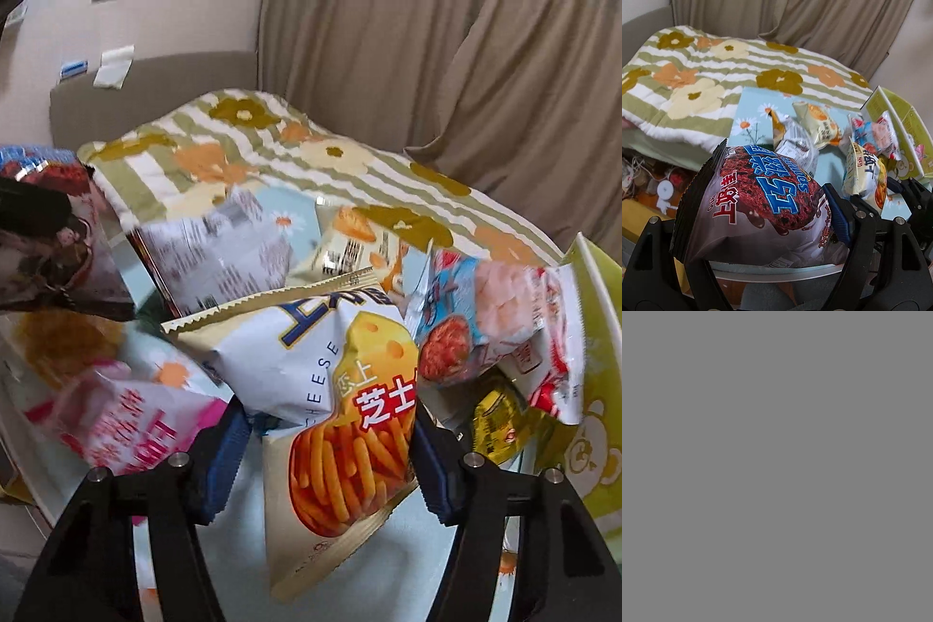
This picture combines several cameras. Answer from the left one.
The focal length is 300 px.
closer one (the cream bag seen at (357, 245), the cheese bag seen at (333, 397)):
The cheese bag.
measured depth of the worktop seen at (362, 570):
4.4 inches.
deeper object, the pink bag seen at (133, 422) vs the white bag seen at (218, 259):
The white bag.
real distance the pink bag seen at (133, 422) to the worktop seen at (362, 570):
5.8 inches.
